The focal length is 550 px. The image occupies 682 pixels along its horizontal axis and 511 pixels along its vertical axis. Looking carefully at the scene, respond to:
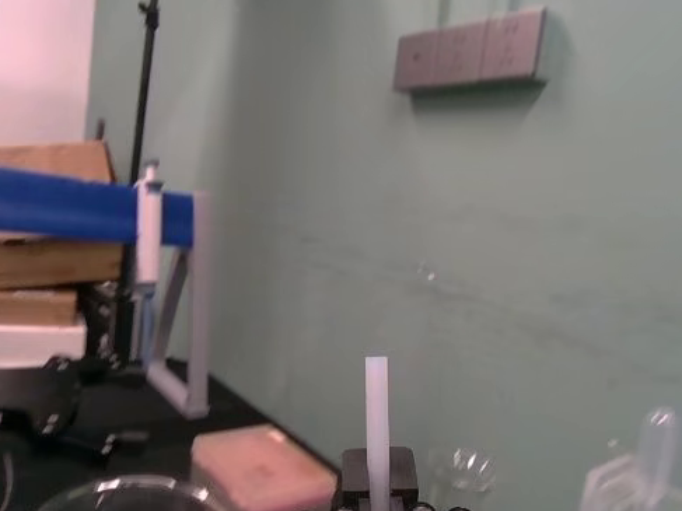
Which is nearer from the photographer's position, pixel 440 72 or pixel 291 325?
pixel 440 72

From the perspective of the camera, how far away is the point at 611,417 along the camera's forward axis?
0.649m

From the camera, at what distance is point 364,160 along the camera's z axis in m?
1.013

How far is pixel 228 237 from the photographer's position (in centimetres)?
140.5

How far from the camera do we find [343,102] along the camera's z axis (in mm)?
1068

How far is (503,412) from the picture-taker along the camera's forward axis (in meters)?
0.764

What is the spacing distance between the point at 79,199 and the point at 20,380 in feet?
0.855

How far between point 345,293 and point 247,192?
44.3cm

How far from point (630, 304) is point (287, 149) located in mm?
787

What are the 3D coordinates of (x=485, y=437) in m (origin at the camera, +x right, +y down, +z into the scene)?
(0.207, 0.262, 0.785)

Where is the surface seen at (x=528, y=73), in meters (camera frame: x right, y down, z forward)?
(0.245, -0.238, 0.720)

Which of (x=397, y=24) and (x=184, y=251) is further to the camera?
(x=397, y=24)

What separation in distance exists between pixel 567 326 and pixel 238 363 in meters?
0.859

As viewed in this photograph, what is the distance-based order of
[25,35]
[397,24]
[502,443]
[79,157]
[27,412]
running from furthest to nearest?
[25,35] → [79,157] → [397,24] → [502,443] → [27,412]

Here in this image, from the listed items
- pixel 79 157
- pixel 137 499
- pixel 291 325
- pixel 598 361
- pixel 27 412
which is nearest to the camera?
pixel 137 499

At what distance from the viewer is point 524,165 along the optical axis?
75.6cm

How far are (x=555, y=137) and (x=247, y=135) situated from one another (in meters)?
0.823

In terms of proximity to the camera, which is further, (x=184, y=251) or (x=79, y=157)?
(x=79, y=157)

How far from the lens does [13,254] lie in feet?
5.516

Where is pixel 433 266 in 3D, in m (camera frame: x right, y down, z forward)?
(0.146, 0.018, 0.875)

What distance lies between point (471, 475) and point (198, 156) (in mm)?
1398

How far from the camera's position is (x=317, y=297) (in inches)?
43.61

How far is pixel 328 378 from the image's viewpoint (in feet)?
3.509
